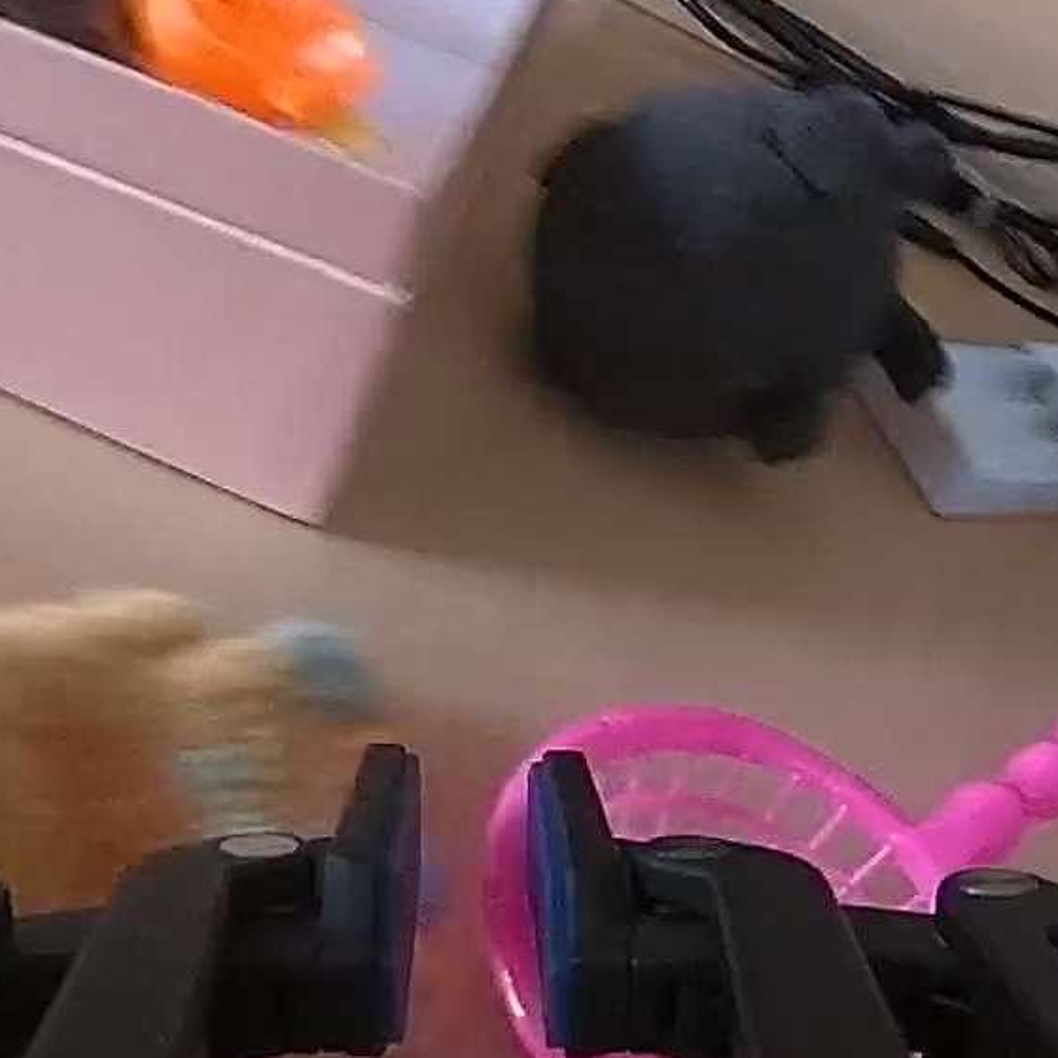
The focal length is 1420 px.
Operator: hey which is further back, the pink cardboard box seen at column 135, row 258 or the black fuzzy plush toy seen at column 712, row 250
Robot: The black fuzzy plush toy is the more distant one.
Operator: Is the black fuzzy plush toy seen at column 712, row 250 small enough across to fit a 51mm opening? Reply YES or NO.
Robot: NO
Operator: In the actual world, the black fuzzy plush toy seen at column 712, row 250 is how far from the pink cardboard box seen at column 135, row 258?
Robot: It's about 4.0in.
